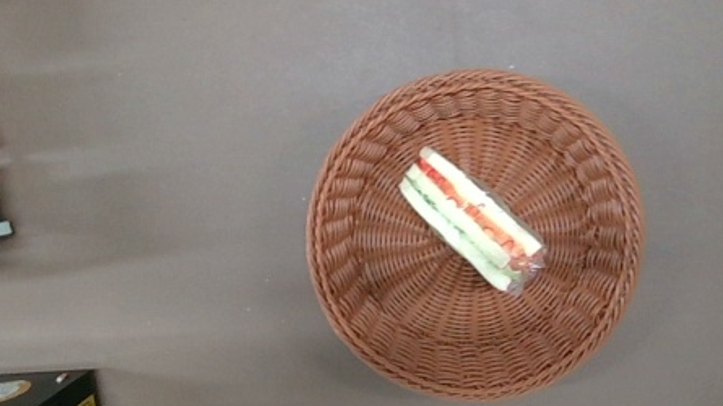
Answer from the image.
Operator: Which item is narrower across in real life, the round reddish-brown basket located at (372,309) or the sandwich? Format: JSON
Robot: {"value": "sandwich"}
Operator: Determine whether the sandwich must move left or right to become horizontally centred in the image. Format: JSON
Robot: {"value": "left"}
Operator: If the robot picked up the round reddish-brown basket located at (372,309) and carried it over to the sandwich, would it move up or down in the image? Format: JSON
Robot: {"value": "up"}
